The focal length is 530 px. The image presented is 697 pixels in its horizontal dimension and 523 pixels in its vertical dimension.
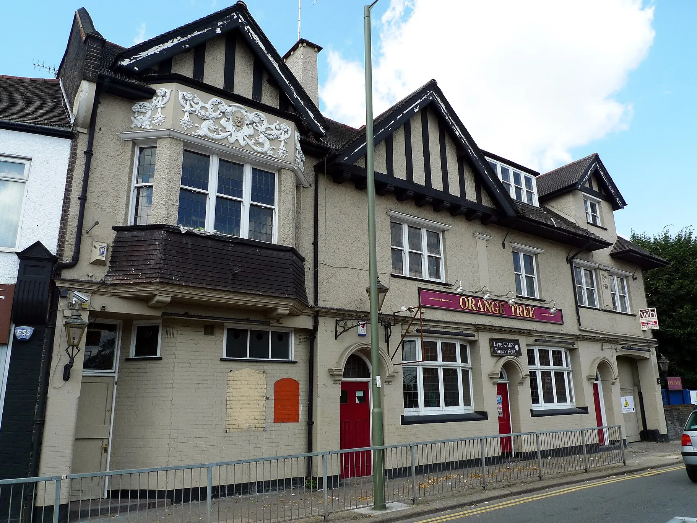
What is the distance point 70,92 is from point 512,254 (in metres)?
14.0

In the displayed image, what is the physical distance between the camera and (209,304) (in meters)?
11.0

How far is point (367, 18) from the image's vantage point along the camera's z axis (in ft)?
36.5

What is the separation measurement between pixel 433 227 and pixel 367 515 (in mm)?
9414

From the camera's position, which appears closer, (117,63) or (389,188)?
(117,63)

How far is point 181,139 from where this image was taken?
11064 mm

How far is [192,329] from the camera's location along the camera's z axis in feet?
36.5

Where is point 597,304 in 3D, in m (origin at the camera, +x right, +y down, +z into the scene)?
(10.26, 1.78, 21.34)

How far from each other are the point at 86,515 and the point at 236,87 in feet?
30.1

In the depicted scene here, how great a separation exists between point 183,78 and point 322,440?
8554 millimetres

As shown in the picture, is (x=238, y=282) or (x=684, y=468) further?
(x=684, y=468)

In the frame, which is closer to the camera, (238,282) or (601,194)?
(238,282)

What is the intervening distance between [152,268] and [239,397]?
338cm

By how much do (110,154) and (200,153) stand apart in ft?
5.82

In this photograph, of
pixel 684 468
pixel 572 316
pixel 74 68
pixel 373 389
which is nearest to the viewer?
pixel 373 389

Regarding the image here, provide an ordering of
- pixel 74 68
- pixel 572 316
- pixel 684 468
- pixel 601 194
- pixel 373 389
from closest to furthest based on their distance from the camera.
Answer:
pixel 373 389
pixel 74 68
pixel 684 468
pixel 572 316
pixel 601 194

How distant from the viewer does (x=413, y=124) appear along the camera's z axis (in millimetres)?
16199

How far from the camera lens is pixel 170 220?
10.6 metres

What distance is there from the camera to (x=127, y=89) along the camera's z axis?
434 inches

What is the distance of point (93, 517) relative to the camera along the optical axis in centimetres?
868

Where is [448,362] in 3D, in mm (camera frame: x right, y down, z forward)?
(2958, 2988, 15461)

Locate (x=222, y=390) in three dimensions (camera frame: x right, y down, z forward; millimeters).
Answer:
(-2662, 2724, 11213)

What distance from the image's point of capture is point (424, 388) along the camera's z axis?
578 inches
